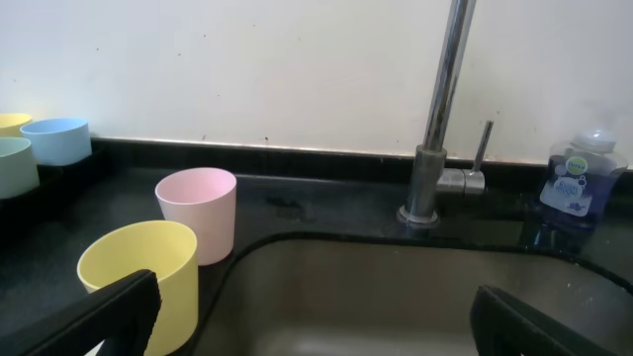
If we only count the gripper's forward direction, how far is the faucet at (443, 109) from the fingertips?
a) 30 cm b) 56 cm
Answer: a)
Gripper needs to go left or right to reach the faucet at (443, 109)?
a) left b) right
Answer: b)
